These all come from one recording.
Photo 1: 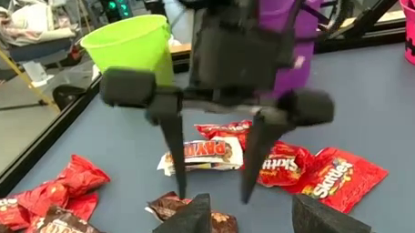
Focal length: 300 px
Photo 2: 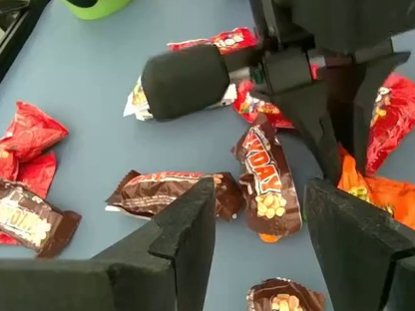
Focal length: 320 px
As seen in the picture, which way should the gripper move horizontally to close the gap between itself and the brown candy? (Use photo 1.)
Left.

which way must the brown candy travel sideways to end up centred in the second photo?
Left.

